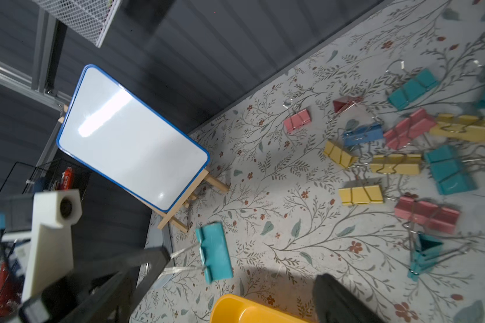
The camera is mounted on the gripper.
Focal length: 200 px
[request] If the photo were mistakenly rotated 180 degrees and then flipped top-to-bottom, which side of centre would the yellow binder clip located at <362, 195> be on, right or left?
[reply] left
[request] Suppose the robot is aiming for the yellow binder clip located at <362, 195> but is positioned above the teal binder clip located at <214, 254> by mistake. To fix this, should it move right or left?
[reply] right
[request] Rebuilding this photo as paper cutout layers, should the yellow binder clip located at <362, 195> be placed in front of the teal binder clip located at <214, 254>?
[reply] no
